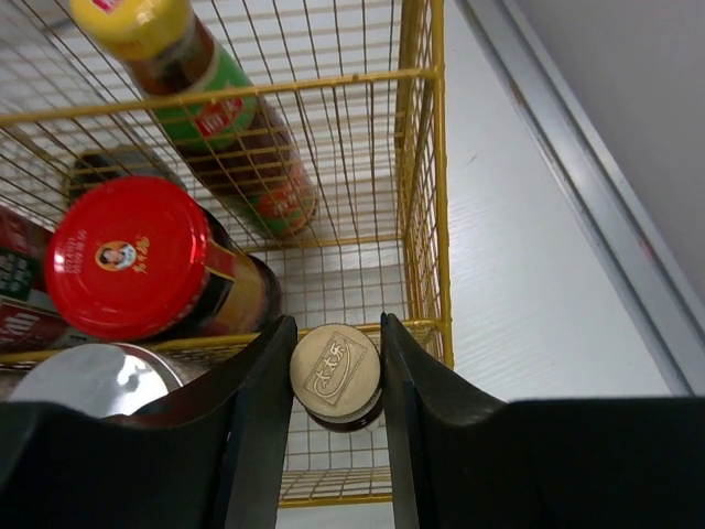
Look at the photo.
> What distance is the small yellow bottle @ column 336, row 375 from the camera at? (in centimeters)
11.9 cm
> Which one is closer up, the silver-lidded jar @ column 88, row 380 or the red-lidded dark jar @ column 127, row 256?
The silver-lidded jar
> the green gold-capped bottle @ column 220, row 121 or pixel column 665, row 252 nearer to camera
The green gold-capped bottle @ column 220, row 121
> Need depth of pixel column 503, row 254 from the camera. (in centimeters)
33.0 cm
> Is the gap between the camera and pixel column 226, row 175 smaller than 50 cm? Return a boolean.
True
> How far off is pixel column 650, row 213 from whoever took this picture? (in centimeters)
34.6 cm
